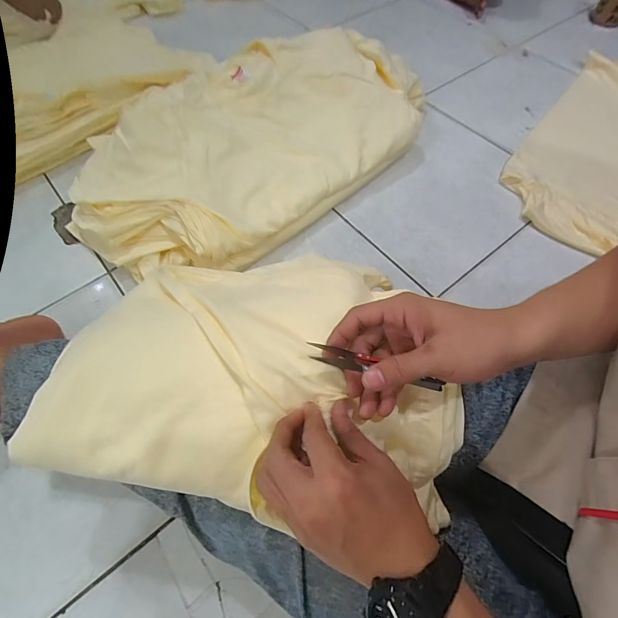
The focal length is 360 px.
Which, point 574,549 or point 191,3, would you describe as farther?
point 191,3

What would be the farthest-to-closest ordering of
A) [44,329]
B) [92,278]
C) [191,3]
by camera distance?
[191,3]
[92,278]
[44,329]

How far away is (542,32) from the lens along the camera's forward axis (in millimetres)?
1035

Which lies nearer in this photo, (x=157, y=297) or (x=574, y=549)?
(x=574, y=549)

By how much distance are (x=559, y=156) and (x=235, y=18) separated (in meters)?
0.96

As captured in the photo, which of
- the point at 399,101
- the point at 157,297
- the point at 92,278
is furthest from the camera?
the point at 399,101

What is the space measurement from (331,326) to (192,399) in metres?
0.14

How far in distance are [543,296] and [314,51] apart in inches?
26.94

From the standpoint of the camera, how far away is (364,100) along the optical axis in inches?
27.47

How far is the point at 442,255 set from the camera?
64.1 centimetres

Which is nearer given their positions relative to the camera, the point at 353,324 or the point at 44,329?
the point at 353,324

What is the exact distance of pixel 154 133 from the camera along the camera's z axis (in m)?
0.58

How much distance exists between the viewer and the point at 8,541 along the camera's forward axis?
0.44 m

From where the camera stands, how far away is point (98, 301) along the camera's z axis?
59.1cm

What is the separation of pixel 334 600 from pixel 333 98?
29.90 inches

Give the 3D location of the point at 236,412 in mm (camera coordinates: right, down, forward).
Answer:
(-62, 89, 305)

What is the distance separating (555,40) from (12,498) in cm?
157.4

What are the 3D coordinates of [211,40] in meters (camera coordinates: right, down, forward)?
(-0.281, -0.776, 1.027)

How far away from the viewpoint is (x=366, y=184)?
69.1 cm

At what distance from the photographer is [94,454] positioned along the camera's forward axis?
316 millimetres

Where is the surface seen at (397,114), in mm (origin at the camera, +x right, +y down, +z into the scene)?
(176, -387, 708)

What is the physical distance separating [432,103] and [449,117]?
0.193 ft

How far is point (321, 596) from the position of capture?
12.14 inches
